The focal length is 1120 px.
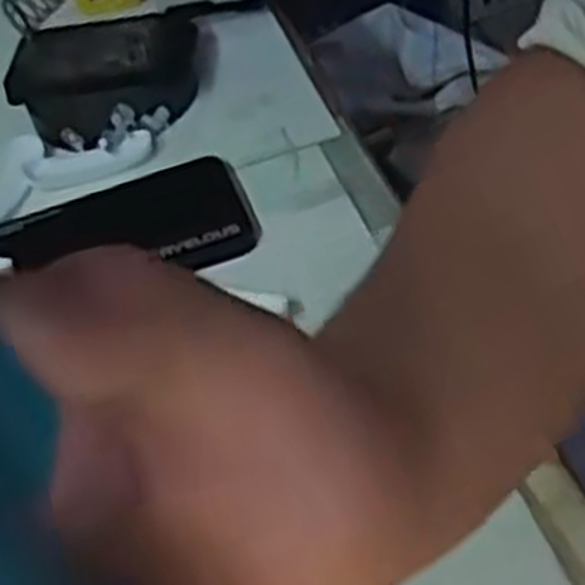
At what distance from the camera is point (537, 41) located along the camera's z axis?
0.376m

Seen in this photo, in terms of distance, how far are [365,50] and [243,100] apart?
0.442 meters

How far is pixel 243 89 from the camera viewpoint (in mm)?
632

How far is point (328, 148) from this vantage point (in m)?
0.594

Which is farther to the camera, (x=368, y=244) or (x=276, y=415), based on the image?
(x=368, y=244)

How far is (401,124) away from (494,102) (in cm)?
65.2

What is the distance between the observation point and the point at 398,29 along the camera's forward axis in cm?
102.5

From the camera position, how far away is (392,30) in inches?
40.51

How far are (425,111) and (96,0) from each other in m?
0.388

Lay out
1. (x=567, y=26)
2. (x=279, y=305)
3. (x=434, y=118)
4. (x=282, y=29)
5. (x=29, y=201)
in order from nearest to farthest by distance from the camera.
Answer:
1. (x=567, y=26)
2. (x=279, y=305)
3. (x=29, y=201)
4. (x=282, y=29)
5. (x=434, y=118)

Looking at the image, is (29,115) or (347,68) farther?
(347,68)

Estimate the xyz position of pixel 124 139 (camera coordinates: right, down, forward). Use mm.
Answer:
(-92, -84, 608)

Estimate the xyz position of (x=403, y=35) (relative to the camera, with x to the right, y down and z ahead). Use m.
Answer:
(0.102, -0.238, 1.026)

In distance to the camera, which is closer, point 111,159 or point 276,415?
point 276,415

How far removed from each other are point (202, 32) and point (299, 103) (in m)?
0.096

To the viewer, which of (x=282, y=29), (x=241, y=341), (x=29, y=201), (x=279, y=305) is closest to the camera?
(x=241, y=341)

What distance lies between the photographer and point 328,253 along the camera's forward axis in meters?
0.535

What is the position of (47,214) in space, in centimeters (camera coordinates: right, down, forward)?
(-12.7, -4.0, 57.4)

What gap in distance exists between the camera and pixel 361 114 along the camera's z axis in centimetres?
105.9

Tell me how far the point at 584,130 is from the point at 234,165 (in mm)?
277

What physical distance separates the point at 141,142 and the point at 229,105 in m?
0.056

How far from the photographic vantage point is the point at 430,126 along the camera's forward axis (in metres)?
0.998

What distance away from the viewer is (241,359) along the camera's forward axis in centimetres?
16.6
